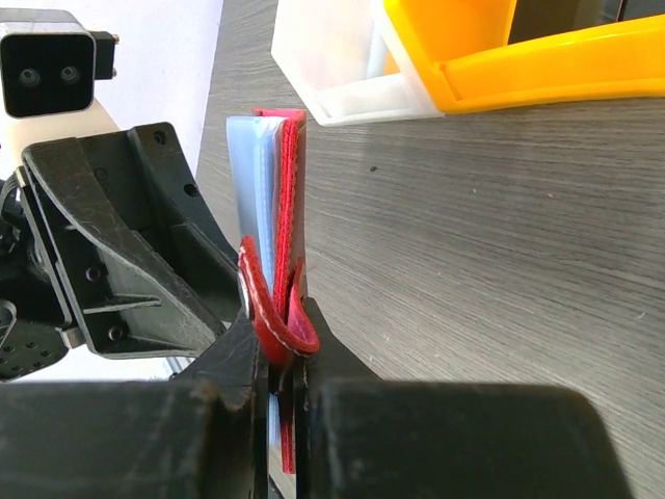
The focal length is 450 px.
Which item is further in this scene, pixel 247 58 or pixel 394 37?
pixel 247 58

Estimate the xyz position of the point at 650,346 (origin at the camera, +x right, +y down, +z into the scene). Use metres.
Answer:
(0.125, 0.039, 0.188)

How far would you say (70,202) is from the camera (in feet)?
0.577

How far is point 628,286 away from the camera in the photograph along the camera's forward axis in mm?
196

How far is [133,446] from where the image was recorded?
0.099ft

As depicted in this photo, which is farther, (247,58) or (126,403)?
(247,58)

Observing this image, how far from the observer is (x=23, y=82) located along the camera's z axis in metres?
0.187

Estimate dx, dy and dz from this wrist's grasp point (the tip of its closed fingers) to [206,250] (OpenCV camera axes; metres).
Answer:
(-0.040, -0.017, 0.045)

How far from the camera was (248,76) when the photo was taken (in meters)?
0.536

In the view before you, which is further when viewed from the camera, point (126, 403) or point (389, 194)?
point (389, 194)

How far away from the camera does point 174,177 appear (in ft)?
0.697

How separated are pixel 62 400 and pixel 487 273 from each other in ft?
0.795

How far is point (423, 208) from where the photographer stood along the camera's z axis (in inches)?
11.52

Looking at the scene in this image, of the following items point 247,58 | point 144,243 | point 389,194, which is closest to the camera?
point 144,243

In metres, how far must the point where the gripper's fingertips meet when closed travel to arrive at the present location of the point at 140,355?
0.082

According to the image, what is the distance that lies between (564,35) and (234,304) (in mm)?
167

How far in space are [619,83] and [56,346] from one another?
0.342 metres

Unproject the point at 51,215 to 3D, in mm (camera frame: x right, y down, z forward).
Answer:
(-121, -15, 182)

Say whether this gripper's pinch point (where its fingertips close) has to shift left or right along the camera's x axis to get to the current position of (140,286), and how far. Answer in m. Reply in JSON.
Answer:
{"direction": "left", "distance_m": 0.066}

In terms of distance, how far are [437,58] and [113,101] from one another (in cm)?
58.7

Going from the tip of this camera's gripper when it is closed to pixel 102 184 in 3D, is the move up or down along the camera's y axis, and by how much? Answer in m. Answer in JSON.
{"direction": "up", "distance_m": 0.047}

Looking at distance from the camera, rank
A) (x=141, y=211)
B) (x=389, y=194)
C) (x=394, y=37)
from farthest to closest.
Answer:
(x=389, y=194) → (x=394, y=37) → (x=141, y=211)

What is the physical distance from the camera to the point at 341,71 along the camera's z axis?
13.10 inches

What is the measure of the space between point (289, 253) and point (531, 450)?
0.280 ft

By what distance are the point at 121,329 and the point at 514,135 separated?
21.9 centimetres

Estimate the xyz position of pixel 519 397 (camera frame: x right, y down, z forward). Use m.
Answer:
(0.014, 0.011, 0.035)

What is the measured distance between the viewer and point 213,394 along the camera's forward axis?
3.6 centimetres
